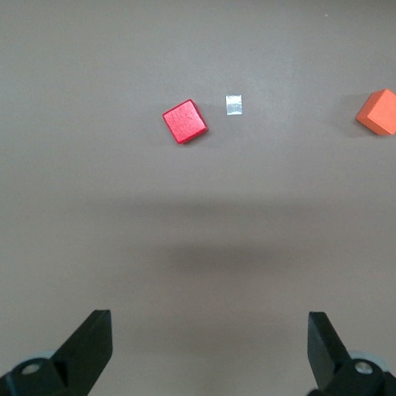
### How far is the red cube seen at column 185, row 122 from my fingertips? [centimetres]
37 cm

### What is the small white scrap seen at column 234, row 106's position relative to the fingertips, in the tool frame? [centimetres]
right 1 cm, then up 17 cm, then forward 38 cm

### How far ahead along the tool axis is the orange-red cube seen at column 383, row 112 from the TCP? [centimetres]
34 cm

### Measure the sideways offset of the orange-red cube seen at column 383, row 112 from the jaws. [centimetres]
right 23 cm

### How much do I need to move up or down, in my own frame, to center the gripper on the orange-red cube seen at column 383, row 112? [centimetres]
up 15 cm

